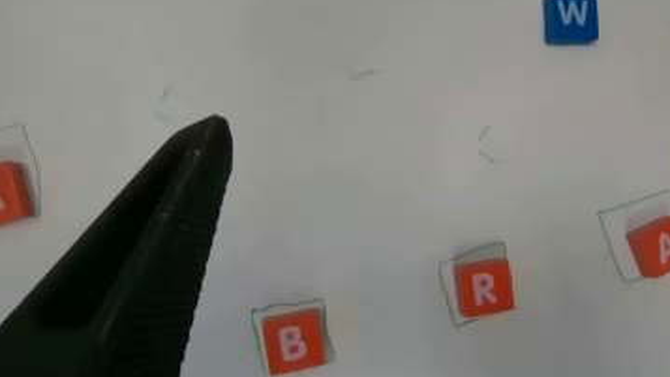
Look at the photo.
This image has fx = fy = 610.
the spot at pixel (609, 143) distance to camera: 0.364 m
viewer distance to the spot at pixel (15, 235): 0.336 m
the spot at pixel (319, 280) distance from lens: 0.347 m
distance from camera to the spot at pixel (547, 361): 0.355 m
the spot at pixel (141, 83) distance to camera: 0.344 m
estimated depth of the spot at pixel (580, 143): 0.362 m
